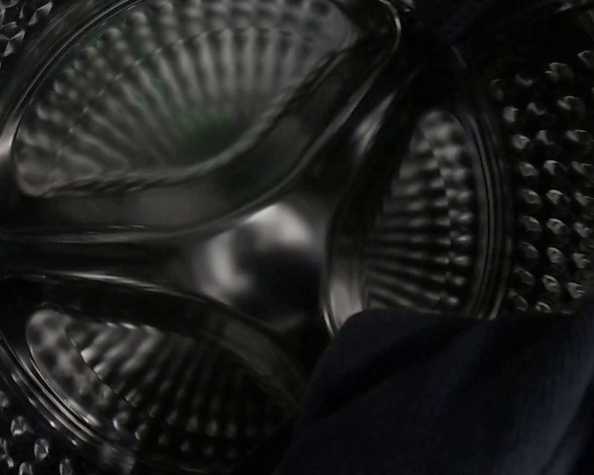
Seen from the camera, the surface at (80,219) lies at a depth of 18 centimeters.
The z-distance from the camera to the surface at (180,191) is 18 centimeters.
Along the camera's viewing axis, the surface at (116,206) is 18 centimeters out.
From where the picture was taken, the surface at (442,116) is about 24 centimeters away.
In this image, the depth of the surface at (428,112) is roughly 23 centimeters.
